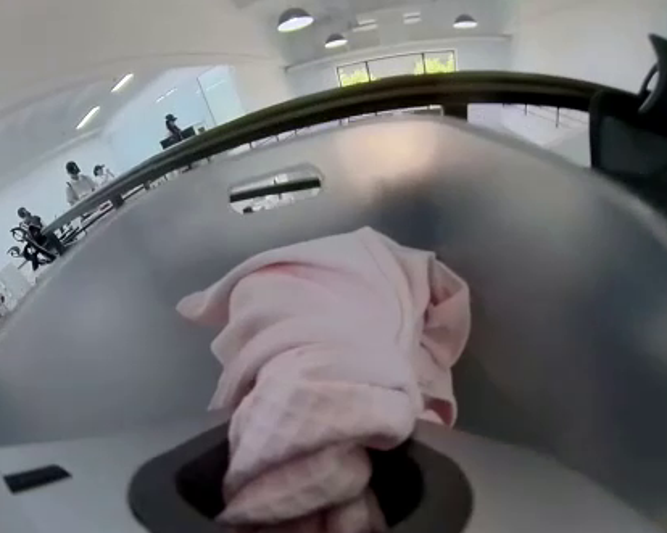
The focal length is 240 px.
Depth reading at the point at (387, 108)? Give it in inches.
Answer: 20.6 inches
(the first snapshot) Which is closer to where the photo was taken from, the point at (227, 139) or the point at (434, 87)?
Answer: the point at (434, 87)
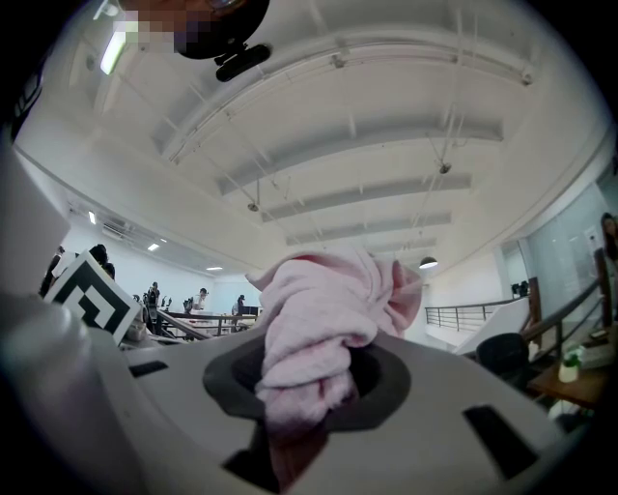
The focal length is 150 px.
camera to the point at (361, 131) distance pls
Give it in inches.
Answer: 70.1 inches
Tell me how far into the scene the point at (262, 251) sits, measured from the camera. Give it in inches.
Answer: 156.7 inches
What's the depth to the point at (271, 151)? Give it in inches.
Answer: 82.0 inches
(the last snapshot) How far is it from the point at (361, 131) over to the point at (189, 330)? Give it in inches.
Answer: 130.9 inches
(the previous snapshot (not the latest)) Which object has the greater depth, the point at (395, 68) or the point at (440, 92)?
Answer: the point at (395, 68)
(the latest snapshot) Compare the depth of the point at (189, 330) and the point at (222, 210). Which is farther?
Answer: the point at (222, 210)
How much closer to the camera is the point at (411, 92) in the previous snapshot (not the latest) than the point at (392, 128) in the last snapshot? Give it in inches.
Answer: 45.6 inches
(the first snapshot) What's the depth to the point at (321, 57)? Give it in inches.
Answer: 189.6 inches
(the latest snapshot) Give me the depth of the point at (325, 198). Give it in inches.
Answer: 132.5 inches
